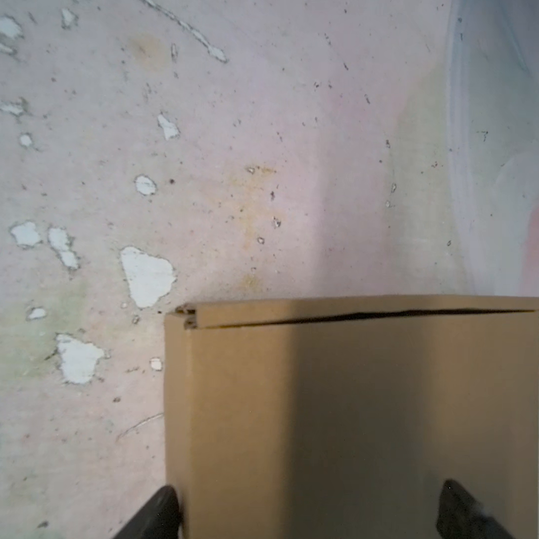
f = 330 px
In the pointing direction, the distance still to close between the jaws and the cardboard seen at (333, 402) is 0.017 m.
